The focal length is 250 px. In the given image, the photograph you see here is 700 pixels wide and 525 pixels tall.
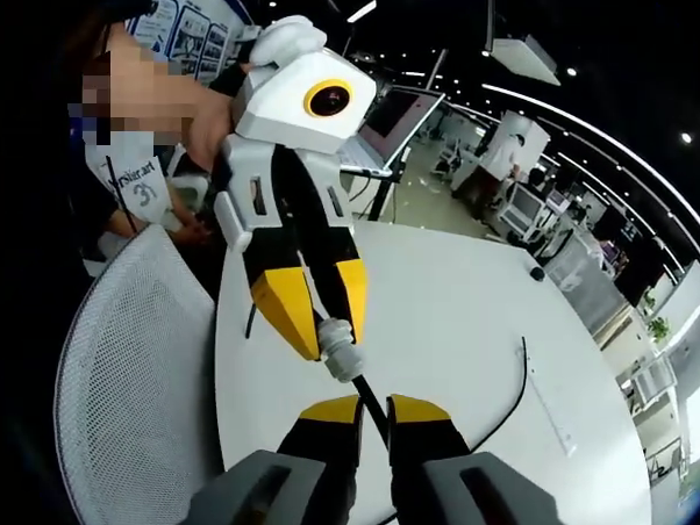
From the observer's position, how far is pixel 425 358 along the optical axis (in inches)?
14.77

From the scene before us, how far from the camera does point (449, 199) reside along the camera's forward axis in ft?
11.391

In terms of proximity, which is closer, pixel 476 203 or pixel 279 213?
pixel 279 213

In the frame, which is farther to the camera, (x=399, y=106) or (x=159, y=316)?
(x=399, y=106)

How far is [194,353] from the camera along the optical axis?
27.1 cm

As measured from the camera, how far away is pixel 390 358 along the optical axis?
360 millimetres

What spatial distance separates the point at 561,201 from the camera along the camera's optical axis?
2.385 meters

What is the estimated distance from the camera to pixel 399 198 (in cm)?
283.4

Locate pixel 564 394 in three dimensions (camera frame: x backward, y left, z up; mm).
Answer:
(-364, -524, -318)

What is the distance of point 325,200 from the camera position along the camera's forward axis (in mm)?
149

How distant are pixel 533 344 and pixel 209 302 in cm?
70.9

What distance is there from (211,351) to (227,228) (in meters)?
0.274

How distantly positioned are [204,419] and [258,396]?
8.5 centimetres

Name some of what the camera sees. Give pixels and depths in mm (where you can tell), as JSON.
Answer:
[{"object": "cable", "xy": [369, 400]}, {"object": "gland", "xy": [338, 352], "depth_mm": 113}]

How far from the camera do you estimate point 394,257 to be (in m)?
0.570

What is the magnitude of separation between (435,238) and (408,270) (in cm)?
22.5

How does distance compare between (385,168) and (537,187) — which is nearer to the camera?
(385,168)

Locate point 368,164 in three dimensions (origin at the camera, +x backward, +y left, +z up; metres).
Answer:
(-0.565, -0.041, 0.239)
